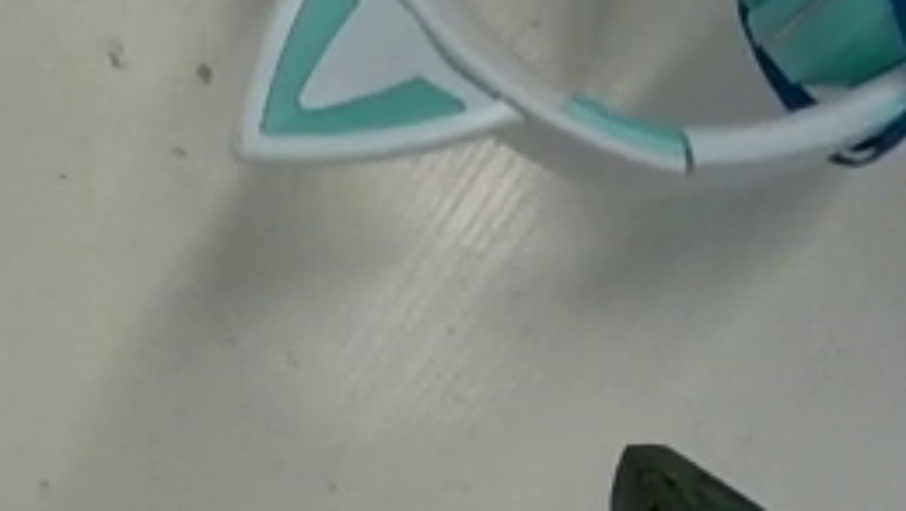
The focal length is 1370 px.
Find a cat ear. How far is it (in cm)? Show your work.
Location: (355, 85)
Edge pixels: (249, 158), (413, 21)
Apparent span = √((413 - 249)² + (158 - 21)²) = 214 px
Physical span ≈ 3.9 cm
Depth = focal length × physical span / apparent span = 1370 × 3.9 / 214 = 25.0 cm
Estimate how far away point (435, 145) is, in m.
0.25
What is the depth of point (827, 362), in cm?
39.7
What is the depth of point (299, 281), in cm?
39.8
